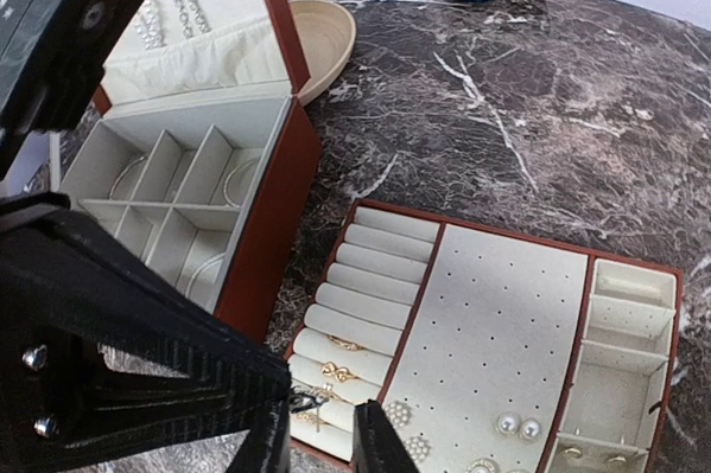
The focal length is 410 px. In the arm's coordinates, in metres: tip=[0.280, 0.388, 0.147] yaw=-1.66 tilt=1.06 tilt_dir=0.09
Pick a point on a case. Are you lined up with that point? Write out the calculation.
Case: pixel (514, 353)
Going straight down, the gripper lands at: (397, 432)
Gap right in the image ≈ 0.067 m
Gap up in the image ≈ 0.033 m
Image right, in the arm's axes = (cos(yaw), sin(yaw)) = (cos(-1.66), sin(-1.66)) = (-0.089, -0.996)
Image up, in the arm's axes = (-sin(yaw), cos(yaw)) = (0.996, -0.089)
Move = gap right × image right + gap up × image up = 0.067 × (-0.089, -0.996) + 0.033 × (0.996, -0.089) = (0.027, -0.070) m
Goal = tip + move = (0.280, 0.388) + (0.027, -0.070) = (0.307, 0.318) m
Distance to move = √(0.027² + (-0.070)²) = 0.075 m
Lined up (within 0.02 m)? 0.075 ≥ 0.02, so no
